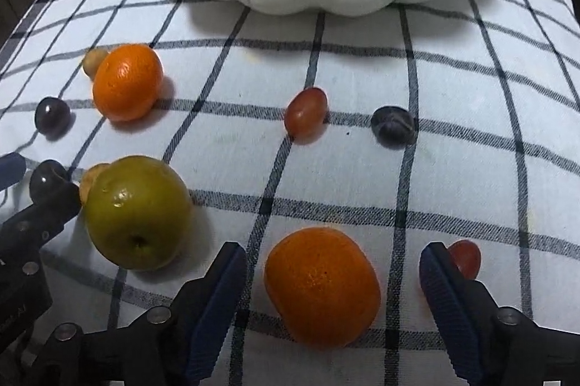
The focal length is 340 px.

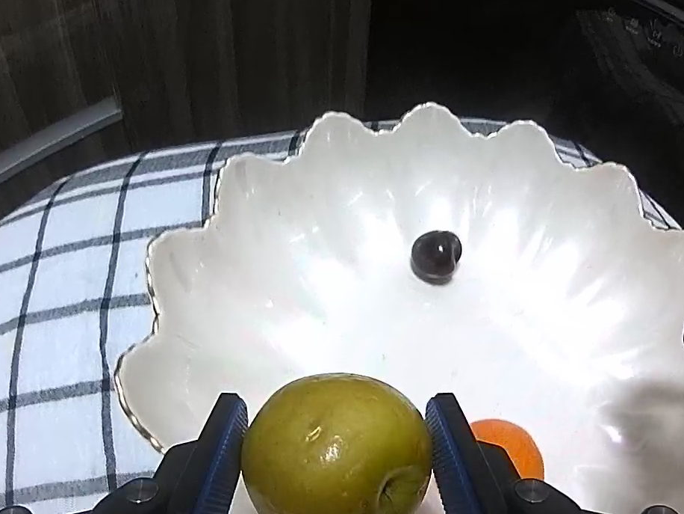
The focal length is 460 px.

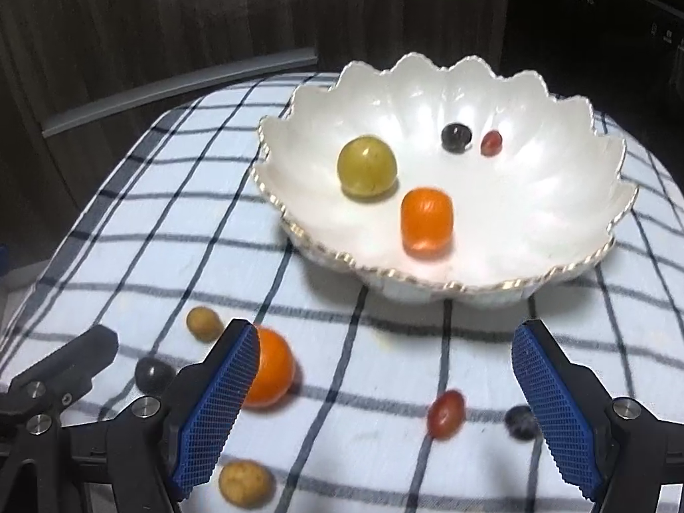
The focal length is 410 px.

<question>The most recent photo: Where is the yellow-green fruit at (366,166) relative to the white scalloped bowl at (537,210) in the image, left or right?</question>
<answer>left</answer>
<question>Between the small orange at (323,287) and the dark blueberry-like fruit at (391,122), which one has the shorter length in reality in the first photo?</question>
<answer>dark blueberry-like fruit</answer>
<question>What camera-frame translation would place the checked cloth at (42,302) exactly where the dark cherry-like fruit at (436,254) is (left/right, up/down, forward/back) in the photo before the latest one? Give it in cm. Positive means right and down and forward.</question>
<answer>(23.6, -2.7, 0.3)</answer>
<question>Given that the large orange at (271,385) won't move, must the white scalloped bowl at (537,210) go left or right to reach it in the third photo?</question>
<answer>left</answer>
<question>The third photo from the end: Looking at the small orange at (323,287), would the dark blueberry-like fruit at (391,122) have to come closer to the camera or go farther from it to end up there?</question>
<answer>closer</answer>
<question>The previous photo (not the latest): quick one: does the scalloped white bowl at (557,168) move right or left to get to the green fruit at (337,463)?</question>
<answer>left</answer>
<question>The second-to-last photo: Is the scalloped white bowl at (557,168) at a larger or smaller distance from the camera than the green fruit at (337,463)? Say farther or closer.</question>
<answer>farther</answer>
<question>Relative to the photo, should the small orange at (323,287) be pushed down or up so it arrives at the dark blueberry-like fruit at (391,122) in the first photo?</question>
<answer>up</answer>
